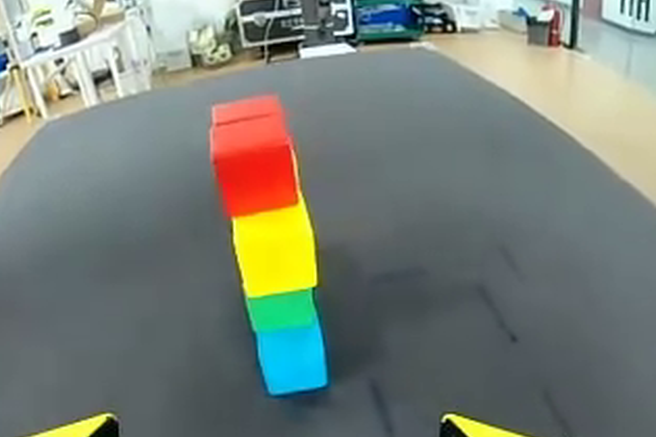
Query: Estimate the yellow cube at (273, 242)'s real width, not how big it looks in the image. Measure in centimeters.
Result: Probably around 3 centimeters.
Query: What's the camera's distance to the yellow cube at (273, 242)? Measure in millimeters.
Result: It's about 168 millimeters away.
